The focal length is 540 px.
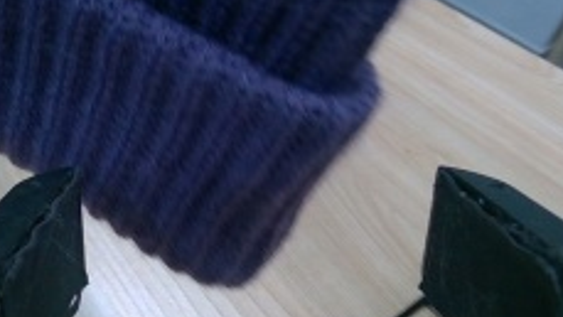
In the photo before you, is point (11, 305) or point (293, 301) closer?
point (11, 305)

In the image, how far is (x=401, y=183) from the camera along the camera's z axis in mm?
369

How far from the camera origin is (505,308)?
0.274 ft

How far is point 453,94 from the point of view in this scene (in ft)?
1.446

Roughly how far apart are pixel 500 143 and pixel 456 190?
335 millimetres

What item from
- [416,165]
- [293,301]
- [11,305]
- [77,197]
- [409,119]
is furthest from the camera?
[409,119]

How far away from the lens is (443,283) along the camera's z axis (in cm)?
10.1

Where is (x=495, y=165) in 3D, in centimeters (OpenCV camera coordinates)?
(14.6, 0.5, 39.1)

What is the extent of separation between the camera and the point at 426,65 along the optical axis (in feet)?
1.523

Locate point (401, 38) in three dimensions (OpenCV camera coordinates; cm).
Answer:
(10.3, -10.6, 48.8)

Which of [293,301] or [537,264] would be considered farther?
[293,301]

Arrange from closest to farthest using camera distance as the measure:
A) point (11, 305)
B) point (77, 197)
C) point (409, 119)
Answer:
1. point (11, 305)
2. point (77, 197)
3. point (409, 119)

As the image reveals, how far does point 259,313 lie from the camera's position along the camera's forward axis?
0.950 feet

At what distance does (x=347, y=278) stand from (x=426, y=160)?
117mm

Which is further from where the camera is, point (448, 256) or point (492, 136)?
point (492, 136)

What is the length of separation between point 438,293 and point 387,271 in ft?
0.730

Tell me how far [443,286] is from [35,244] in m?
0.071

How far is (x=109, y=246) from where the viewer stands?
0.995 feet

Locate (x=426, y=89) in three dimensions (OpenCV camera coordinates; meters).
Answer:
(0.112, -0.054, 0.442)

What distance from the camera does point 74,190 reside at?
89mm

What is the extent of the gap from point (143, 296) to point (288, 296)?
3.16 inches

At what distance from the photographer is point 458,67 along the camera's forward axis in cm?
46.7

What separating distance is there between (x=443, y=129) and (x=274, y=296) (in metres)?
0.194
